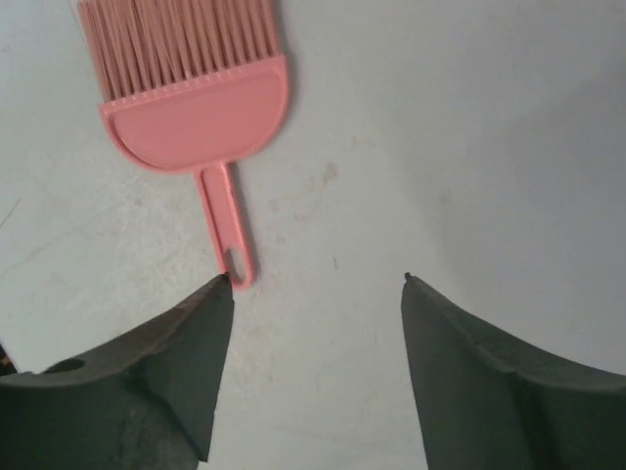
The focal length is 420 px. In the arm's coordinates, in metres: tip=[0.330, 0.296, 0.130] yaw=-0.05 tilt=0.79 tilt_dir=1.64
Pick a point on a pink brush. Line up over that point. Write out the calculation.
Pink brush: at (189, 61)
Spot straight below the gripper: (339, 243)
Error right in the picture ≈ -0.091 m
Error up in the picture ≈ 0.109 m
Picture right, in the arm's axes = (cos(yaw), sin(yaw)) = (cos(-0.05), sin(-0.05)) = (0.999, -0.050)
Picture up, in the arm's axes = (-sin(yaw), cos(yaw)) = (0.050, 0.999)
Move = error right × picture right + error up × picture up = -0.091 × (0.999, -0.050) + 0.109 × (0.050, 0.999) = (-0.085, 0.113) m
Target = tip + move = (0.330, 0.296) + (-0.085, 0.113) = (0.245, 0.409) m
Distance to move = √((-0.085)² + 0.113²) = 0.141 m
Lined up before moving (within 0.02 m)? 0.141 ≥ 0.02, so no
